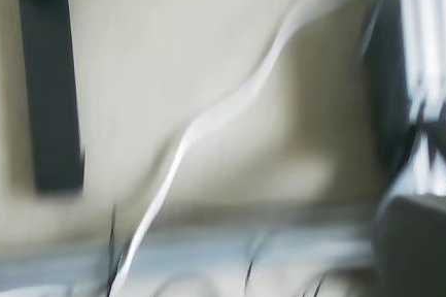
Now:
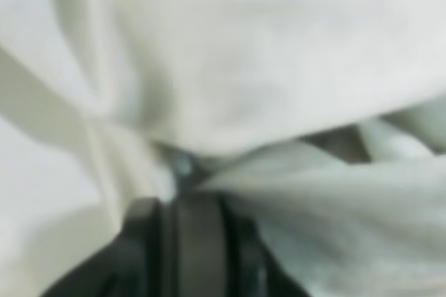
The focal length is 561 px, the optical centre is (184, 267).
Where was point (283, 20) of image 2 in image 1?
out of view
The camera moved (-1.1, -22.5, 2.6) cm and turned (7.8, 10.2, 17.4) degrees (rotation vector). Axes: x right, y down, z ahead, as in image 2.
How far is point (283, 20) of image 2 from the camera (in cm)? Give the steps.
In image 1: out of view, so can't triangulate
Estimated depth: about 10.6 cm
